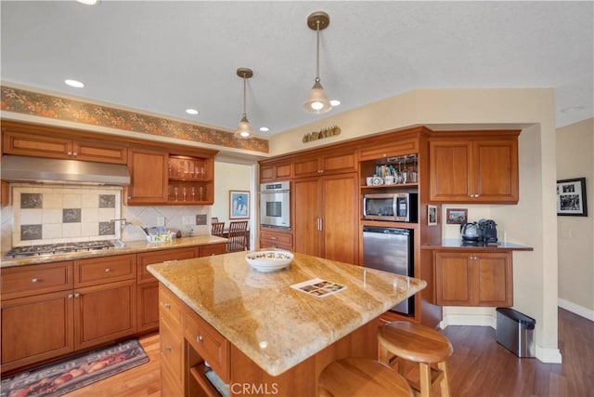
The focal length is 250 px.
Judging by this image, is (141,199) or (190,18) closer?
(190,18)

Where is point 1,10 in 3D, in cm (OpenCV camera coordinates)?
(-173, -110, 148)

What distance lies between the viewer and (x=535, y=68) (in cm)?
212

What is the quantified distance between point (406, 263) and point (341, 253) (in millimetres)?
852

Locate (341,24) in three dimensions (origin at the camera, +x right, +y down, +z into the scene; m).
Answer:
(0.28, -1.10, 1.60)

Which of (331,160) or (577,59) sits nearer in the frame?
(577,59)

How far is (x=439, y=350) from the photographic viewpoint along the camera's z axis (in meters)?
1.21

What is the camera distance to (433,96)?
98.9 inches

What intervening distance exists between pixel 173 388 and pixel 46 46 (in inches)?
99.0

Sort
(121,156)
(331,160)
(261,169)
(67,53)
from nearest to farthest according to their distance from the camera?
(67,53)
(121,156)
(331,160)
(261,169)

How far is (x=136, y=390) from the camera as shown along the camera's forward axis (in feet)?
6.37

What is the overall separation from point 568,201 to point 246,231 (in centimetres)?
609

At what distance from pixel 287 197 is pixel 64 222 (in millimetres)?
2738

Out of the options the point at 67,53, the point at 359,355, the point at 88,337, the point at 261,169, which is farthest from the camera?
the point at 261,169

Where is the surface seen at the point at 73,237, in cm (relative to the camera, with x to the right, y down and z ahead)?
(-247, 43, 279)

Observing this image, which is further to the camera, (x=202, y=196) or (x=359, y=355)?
(x=202, y=196)

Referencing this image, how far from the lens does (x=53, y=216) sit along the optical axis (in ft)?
8.80

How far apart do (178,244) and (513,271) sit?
3.72 m

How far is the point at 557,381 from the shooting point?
2.08 m

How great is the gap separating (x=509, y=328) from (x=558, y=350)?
0.38 meters

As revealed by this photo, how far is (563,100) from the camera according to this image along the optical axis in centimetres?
272

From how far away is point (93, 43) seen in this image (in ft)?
5.88

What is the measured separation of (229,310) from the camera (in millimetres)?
1085
